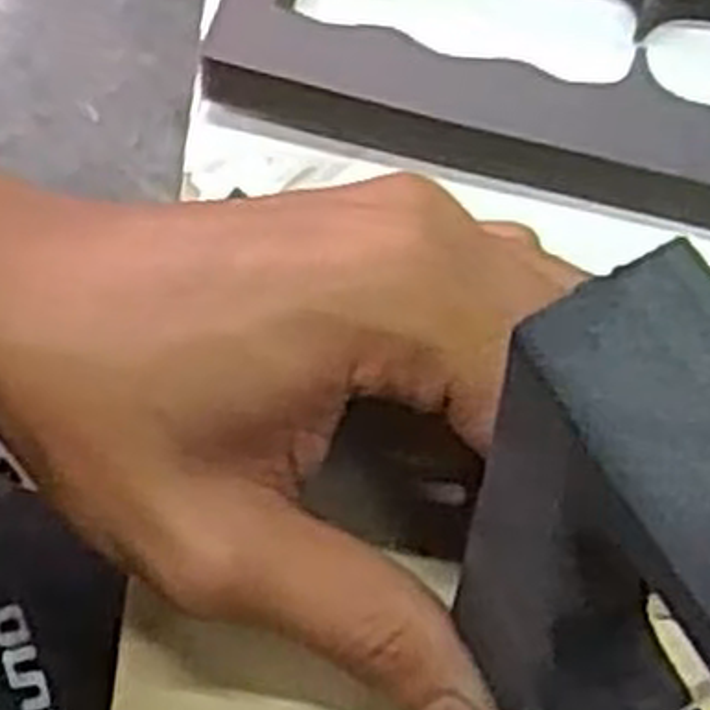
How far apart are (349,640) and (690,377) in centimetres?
12.0

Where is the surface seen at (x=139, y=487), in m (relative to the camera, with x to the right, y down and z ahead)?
(-0.036, 0.022, 0.229)

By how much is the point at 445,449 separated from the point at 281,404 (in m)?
0.066

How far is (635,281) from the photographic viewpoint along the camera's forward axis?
0.139 metres

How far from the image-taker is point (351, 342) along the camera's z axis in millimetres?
222

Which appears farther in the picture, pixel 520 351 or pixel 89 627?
pixel 89 627

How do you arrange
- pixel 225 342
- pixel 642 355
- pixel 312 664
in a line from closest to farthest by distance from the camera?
pixel 642 355 → pixel 225 342 → pixel 312 664

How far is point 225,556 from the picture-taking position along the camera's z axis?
0.233m

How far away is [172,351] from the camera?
227 mm

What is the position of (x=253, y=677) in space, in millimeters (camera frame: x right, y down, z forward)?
(-19, 61, 267)

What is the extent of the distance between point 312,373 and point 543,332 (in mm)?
89

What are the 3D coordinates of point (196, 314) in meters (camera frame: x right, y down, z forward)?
(-0.026, -0.007, 0.227)

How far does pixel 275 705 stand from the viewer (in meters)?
0.265

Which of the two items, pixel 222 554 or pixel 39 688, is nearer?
pixel 222 554

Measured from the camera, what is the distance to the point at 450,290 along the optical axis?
222mm

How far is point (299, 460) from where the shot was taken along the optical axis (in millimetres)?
238

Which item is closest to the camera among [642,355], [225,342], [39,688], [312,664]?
[642,355]

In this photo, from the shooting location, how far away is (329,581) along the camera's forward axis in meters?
0.237

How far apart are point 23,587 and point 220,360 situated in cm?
17.4

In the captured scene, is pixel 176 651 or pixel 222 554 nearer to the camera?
pixel 222 554

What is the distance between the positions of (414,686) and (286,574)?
3.0 cm

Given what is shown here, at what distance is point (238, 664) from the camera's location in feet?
0.876
